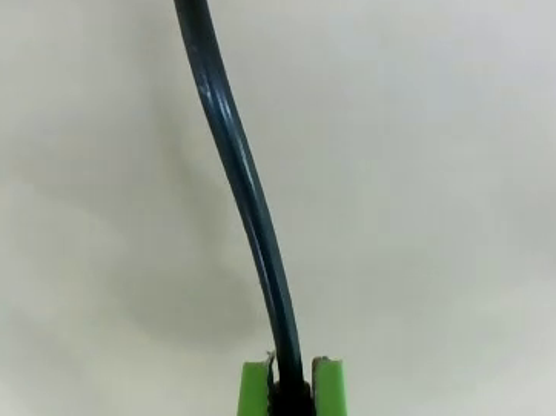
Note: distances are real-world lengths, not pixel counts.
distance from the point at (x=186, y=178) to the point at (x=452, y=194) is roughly 9.0cm
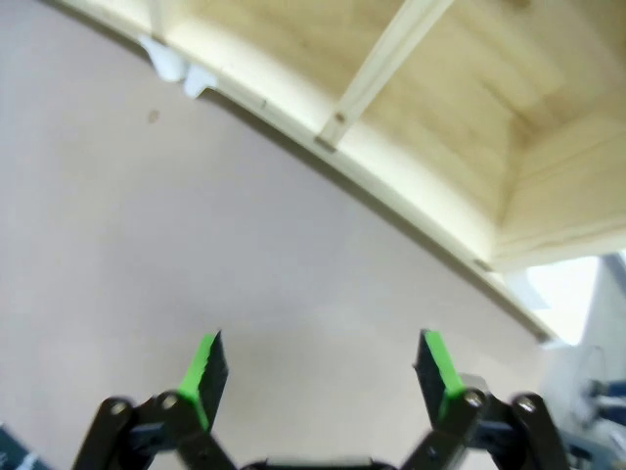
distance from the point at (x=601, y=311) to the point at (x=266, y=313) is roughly 232.8cm
